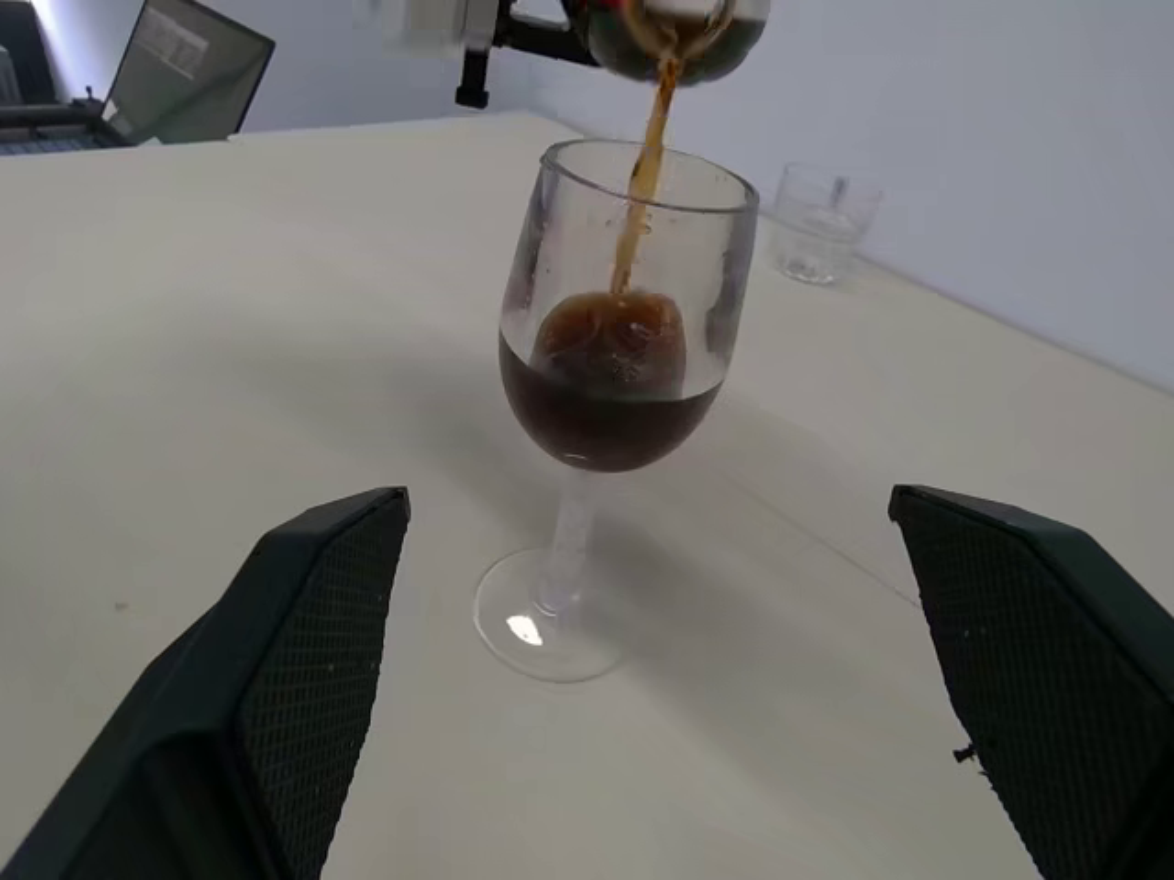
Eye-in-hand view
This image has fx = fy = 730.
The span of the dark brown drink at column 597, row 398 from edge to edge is 0.055 m.
